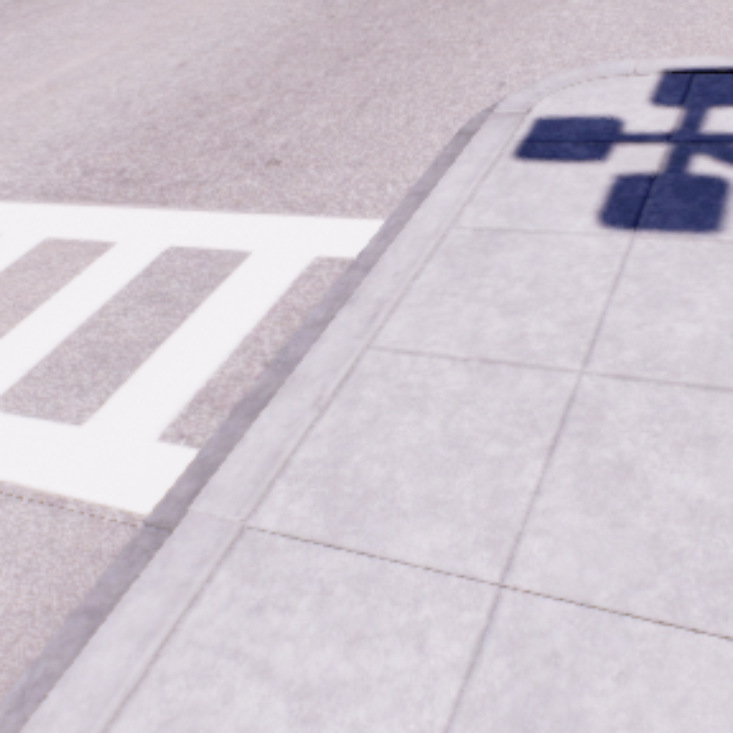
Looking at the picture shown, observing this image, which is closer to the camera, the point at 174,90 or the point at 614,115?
the point at 614,115

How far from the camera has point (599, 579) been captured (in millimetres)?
3199

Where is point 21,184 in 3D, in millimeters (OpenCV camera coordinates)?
(-3459, -1919, 8684)

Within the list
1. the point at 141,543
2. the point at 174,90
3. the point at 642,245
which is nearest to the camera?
the point at 141,543

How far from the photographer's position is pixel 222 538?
12.8 ft

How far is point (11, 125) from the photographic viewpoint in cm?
1031

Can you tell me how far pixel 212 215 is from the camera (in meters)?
7.08

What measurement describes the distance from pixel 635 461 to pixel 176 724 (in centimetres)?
207

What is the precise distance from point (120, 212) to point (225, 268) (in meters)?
1.81

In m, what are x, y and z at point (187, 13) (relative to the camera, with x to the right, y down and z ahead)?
(-2.83, -5.68, 12.89)

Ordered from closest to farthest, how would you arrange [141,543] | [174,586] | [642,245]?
[174,586], [141,543], [642,245]

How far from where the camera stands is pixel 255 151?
7.93m

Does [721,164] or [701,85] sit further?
[701,85]

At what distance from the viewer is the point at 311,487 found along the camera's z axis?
400 cm

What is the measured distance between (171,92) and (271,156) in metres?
2.93

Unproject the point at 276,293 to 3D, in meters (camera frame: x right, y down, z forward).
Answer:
(-0.61, -0.55, 5.87)

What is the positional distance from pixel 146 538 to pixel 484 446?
1.75 metres

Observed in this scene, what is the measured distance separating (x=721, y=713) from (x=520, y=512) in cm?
109

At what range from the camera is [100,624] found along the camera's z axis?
4.03 metres

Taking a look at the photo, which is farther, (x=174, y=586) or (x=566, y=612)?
(x=174, y=586)

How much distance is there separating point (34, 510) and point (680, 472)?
3.44m

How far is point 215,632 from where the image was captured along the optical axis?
11.7 ft

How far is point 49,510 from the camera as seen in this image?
190 inches
